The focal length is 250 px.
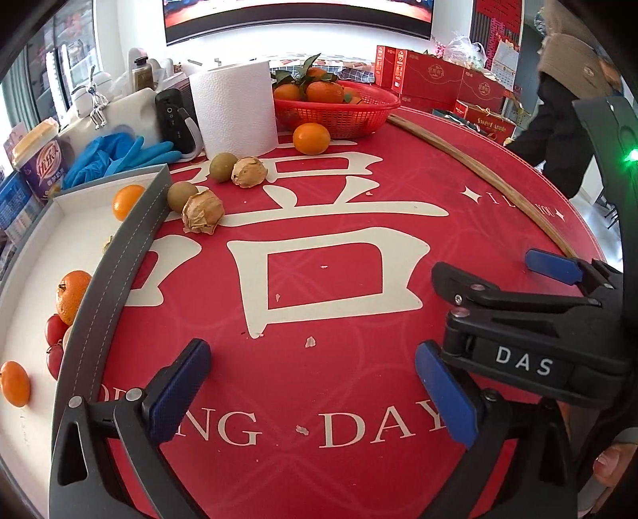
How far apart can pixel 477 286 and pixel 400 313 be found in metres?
0.04

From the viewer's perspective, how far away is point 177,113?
0.19 meters

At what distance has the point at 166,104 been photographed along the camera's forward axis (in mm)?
183

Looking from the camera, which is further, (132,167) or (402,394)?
(132,167)

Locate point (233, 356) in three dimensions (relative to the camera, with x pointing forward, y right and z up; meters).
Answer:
(0.111, -0.039, -0.041)

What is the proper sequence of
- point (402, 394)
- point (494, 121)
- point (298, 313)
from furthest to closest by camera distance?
point (494, 121)
point (298, 313)
point (402, 394)

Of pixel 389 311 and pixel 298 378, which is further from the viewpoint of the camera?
pixel 389 311

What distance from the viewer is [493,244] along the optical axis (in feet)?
0.52

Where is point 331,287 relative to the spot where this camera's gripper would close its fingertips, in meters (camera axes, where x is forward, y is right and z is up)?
(0.005, 0.011, 0.026)

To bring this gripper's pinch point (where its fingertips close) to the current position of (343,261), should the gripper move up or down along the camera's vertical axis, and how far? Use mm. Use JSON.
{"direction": "up", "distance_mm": 41}

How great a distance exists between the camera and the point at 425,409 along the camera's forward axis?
0.312 ft

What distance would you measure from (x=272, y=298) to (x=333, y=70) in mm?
1566

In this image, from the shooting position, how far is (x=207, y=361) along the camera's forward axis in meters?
0.10

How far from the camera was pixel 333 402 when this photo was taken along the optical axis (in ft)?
0.33

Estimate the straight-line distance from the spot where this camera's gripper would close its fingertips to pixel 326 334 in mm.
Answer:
14

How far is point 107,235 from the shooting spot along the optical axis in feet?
0.52

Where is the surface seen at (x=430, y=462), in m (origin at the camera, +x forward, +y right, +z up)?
(0.079, 0.055, -0.088)

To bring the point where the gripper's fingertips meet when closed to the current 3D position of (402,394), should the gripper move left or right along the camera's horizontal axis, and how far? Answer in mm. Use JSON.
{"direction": "right", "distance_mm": 43}

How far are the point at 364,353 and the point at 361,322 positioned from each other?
0.02 meters

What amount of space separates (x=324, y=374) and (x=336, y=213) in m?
0.11

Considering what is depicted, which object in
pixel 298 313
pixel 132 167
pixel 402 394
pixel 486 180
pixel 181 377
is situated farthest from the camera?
pixel 486 180

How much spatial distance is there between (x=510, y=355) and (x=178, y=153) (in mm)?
314

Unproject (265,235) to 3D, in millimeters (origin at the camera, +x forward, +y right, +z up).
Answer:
(159, -31, 24)

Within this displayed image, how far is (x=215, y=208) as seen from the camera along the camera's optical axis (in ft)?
0.50

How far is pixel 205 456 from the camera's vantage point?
8.0 centimetres

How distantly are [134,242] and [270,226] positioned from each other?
0.318 ft
